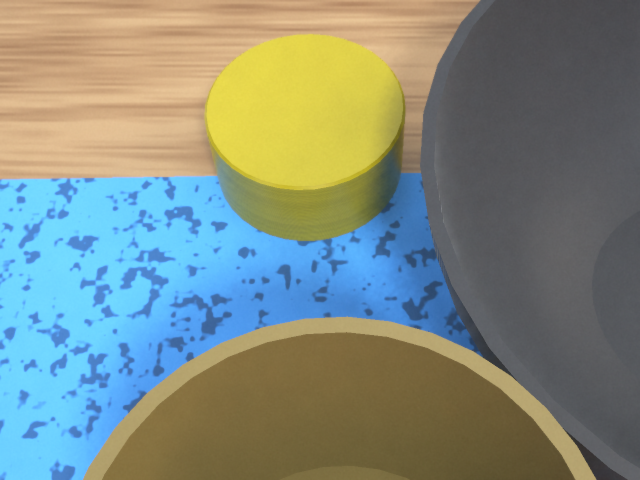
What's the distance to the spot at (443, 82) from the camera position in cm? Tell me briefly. It's roughly 19.7 cm from the lens.
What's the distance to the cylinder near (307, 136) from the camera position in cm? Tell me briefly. 24.1 cm or so.
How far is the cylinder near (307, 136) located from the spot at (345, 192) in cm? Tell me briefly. ~1.9 cm
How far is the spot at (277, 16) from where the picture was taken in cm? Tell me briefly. Maybe 30.7 cm.
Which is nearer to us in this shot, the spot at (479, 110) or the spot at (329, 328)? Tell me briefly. Pretty sure it's the spot at (329, 328).
